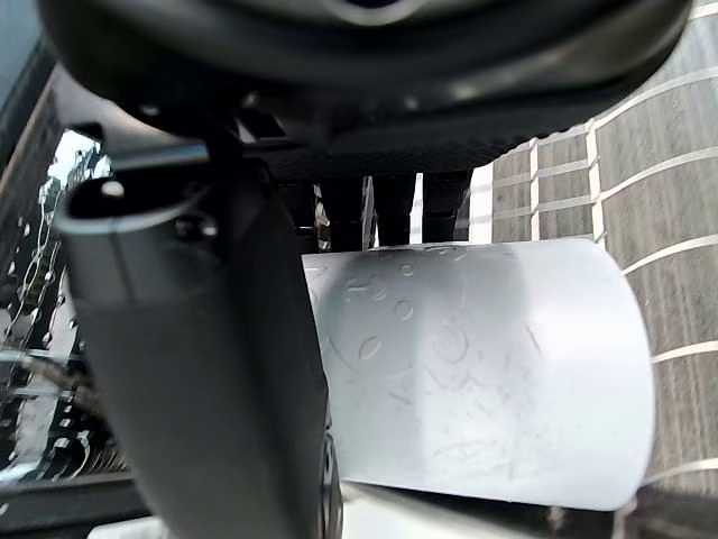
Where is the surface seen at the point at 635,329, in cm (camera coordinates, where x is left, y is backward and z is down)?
(-6.0, -7.5, 1.2)

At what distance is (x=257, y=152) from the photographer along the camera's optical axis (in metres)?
0.07

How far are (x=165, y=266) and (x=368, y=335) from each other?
0.178ft

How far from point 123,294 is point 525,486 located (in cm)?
8.6

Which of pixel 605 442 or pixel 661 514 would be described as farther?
pixel 661 514

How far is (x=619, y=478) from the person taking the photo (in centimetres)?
7.3

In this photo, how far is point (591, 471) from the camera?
0.242 ft

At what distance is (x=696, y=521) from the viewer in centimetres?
12.5

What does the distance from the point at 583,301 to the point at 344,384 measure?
62mm

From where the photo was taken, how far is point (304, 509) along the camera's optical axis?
0.07m

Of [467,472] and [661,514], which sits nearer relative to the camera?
[467,472]

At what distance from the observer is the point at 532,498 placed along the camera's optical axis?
7.7 centimetres

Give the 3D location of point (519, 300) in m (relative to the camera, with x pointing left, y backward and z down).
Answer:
(-0.038, -0.085, 0.006)

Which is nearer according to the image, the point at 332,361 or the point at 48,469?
the point at 332,361

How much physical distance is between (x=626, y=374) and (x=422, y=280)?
4.9 cm

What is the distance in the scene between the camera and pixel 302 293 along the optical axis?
0.236 ft

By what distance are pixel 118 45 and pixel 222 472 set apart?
6.1cm

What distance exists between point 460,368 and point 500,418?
0.044ft

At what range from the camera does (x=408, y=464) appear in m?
0.08

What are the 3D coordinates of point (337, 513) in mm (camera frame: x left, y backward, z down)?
(7, -85, 59)

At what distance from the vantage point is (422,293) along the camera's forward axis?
8.9 centimetres
